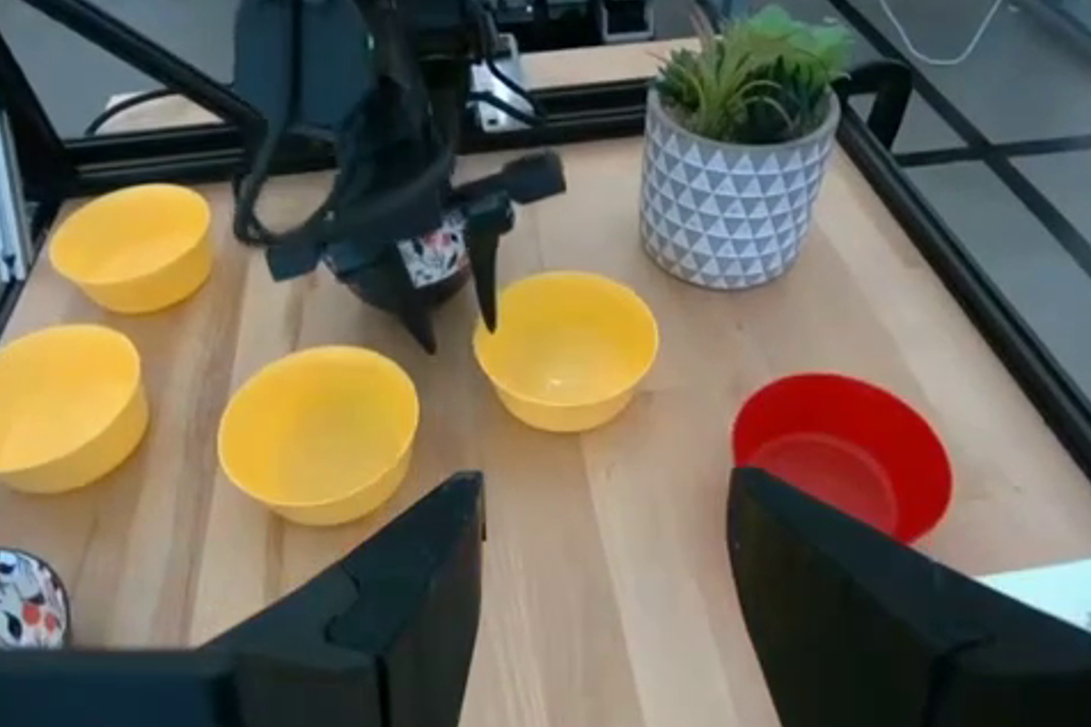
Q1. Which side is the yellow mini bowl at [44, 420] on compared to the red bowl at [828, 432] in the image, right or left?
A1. left

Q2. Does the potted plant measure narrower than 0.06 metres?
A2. no

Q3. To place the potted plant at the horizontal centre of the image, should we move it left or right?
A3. left

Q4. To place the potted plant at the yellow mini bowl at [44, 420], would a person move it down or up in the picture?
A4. down

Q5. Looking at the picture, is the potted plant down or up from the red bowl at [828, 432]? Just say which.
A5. up

